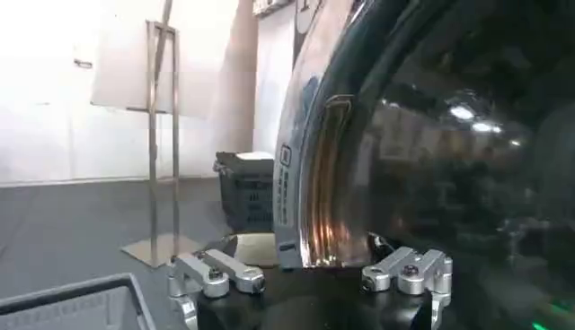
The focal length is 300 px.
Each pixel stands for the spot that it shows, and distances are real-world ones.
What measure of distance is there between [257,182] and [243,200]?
131mm

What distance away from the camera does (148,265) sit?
1.34m

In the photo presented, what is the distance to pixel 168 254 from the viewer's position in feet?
4.84

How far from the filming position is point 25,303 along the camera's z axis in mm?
631

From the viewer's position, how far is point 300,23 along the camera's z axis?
0.40m

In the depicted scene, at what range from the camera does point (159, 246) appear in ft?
5.09

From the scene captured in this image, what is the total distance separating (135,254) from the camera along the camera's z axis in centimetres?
144.8

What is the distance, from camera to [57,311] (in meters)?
0.66

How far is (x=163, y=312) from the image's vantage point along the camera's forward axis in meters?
1.01

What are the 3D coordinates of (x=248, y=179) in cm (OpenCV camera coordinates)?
(-23.2, 4.7, 162.3)

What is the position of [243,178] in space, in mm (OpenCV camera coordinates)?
(-256, 38, 1618)

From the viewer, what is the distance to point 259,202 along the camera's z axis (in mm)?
1667

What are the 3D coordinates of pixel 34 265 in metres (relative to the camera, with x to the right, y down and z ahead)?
(-1.097, 0.405, 1.259)
